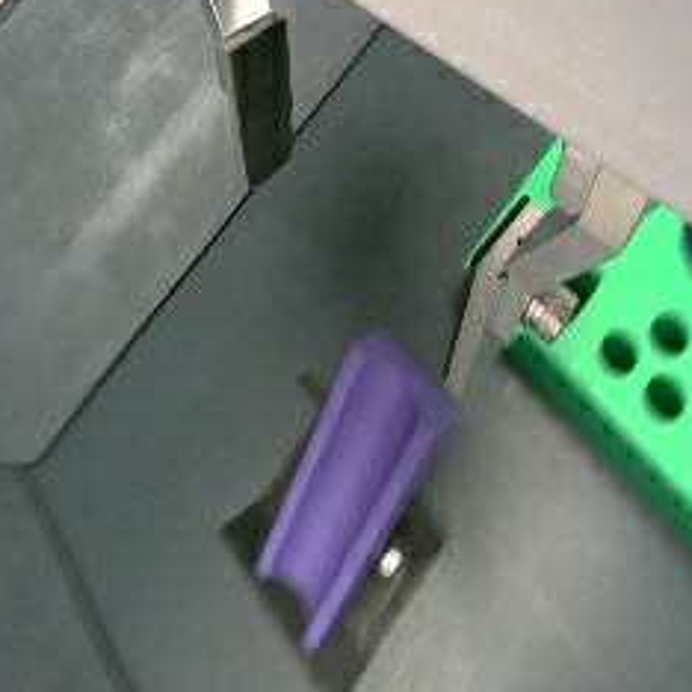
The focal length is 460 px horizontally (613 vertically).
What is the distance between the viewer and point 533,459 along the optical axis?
33.8 cm

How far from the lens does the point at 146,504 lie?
15.18 inches

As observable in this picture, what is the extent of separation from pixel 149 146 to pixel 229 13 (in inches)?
12.43

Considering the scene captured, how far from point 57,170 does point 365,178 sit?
26.5 cm

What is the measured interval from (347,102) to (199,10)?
0.15m

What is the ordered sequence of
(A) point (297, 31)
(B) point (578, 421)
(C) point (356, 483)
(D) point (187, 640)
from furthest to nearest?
(A) point (297, 31)
(D) point (187, 640)
(B) point (578, 421)
(C) point (356, 483)

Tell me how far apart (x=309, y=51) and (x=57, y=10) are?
211 millimetres

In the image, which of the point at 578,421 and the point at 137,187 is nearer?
the point at 578,421

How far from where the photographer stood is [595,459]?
0.33 m

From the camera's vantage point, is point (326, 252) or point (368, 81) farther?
point (368, 81)

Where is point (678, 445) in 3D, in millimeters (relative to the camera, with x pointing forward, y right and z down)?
(278, 198, 44)

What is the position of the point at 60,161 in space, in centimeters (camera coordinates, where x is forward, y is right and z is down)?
(37.9, -24.1, -11.7)

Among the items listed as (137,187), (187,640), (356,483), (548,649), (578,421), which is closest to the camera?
(356,483)

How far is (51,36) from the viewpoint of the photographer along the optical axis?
364mm

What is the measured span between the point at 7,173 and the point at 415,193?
343 millimetres

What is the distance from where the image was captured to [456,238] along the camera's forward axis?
39.1cm

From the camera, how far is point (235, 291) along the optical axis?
420 mm

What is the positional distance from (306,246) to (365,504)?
0.20 metres

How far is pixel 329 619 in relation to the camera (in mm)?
287

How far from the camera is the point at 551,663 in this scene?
305 millimetres

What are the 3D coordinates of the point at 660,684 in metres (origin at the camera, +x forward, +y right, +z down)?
(0.292, 0.196, 0.158)

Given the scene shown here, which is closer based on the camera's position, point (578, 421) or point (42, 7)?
point (578, 421)

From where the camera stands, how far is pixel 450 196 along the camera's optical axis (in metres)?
0.40
